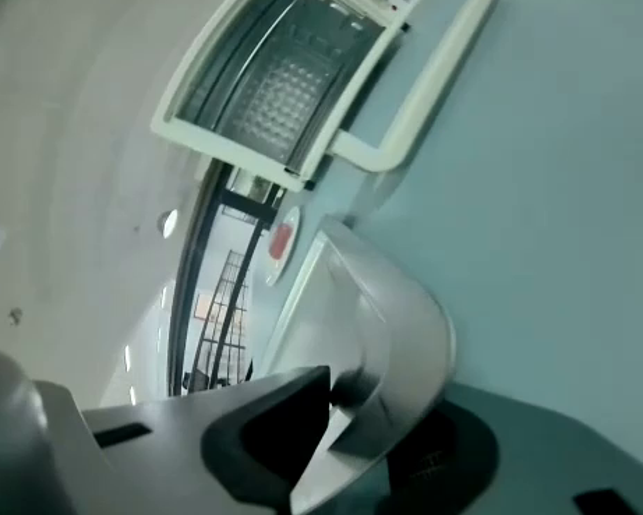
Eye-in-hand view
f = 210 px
the camera and point (435, 268) less than 20 cm apart? Format: JSON
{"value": true}
Which is farther away in this picture, point (314, 159) or point (466, 158)? Format: JSON
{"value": "point (314, 159)"}
Point (212, 215) from point (314, 159), distance? (Unit: centimeters) Format: JSON
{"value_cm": 55}
How long would a straight line from point (313, 108) to point (378, 212) be? (Unit: centimeters) Format: JSON
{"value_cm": 48}
the depth at point (378, 212)? (Unit: centimeters) Format: JSON
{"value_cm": 16}
